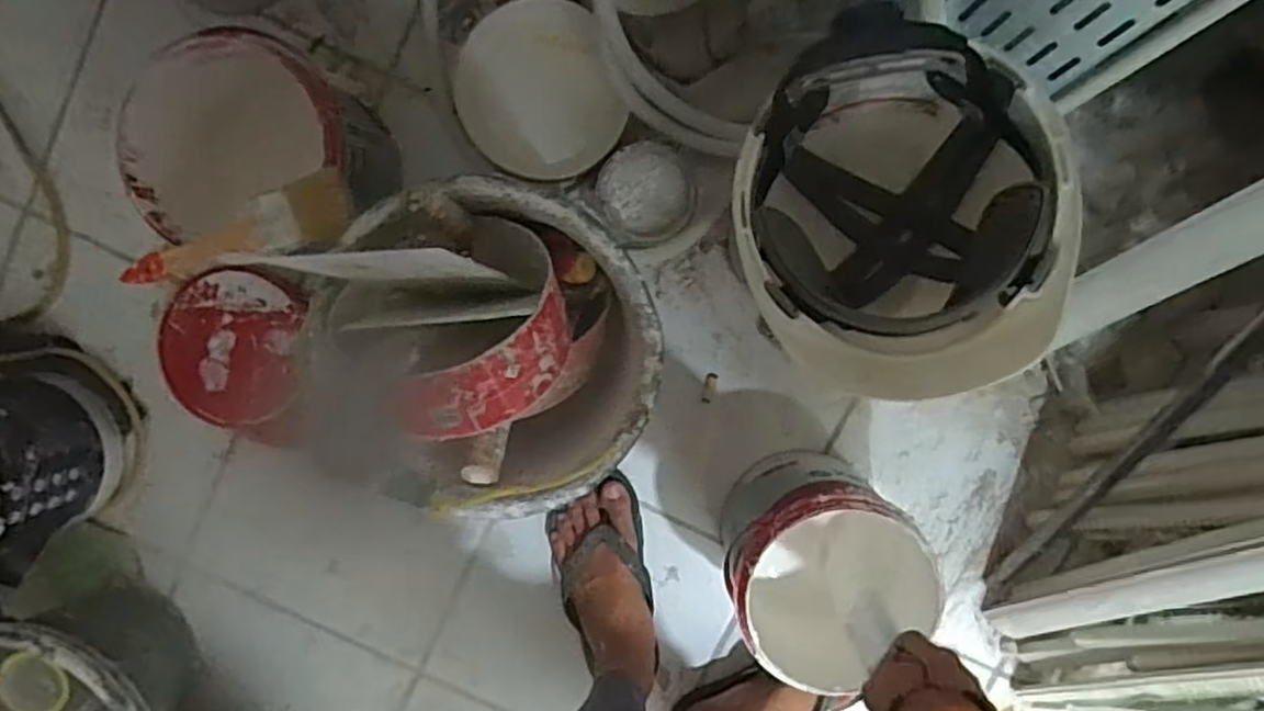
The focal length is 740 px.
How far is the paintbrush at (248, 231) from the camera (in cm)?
61.1
